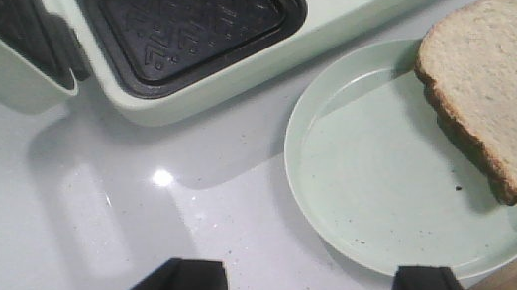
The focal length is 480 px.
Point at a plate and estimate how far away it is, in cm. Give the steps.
Pixel: (390, 166)
Opposite edges: (310, 85), (506, 262)
Size in pixels = sqrt((506 - 310)^2 + (262 - 85)^2) = 264 px
Physical size ≈ 17.8 cm
Depth = focal length * physical size / size in pixels = 480 * 17.8 / 264 = 32.4 cm
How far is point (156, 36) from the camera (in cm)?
33.6
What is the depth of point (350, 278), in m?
0.315
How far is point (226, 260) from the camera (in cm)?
32.5
